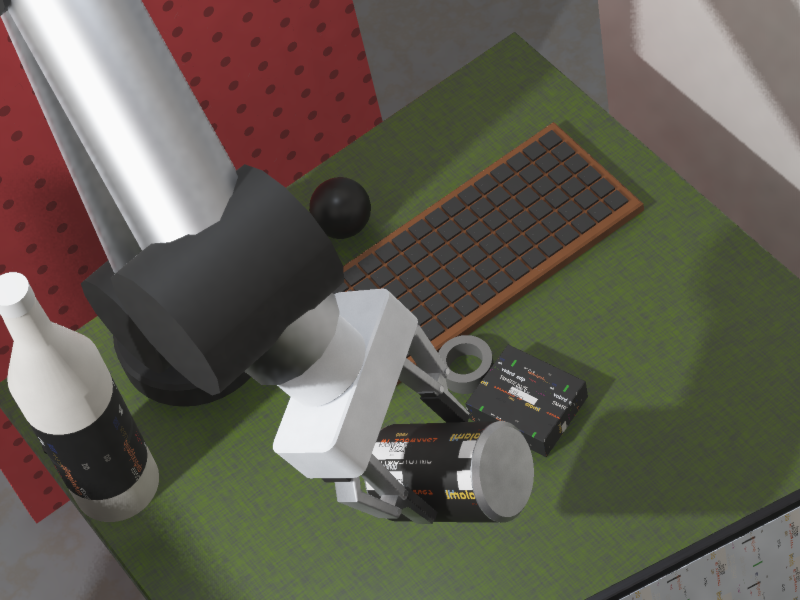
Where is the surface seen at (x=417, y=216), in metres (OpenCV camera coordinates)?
(0.016, -0.077, 1.818)

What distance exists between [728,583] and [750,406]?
0.279 meters

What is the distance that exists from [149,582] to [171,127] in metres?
0.521

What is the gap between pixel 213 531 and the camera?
66.17 inches

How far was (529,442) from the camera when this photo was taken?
1.668 m

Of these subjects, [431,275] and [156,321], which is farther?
[431,275]

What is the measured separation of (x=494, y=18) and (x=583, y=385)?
1.407m

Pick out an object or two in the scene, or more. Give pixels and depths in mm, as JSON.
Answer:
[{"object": "can", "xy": [460, 468], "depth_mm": 1426}, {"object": "box", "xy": [528, 398], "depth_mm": 1676}]

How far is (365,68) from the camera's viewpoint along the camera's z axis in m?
2.434

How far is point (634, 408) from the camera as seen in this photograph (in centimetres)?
168.6

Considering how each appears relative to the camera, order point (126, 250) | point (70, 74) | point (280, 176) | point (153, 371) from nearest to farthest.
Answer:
1. point (70, 74)
2. point (126, 250)
3. point (153, 371)
4. point (280, 176)

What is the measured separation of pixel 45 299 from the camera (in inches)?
92.11

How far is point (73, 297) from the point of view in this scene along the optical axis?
2369 millimetres

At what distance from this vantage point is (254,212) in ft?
4.191

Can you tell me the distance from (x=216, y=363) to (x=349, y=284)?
528mm

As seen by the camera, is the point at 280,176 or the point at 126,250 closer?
the point at 126,250

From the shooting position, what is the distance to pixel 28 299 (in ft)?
4.845

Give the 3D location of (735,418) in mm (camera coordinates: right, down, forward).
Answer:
(282, 100, 1666)
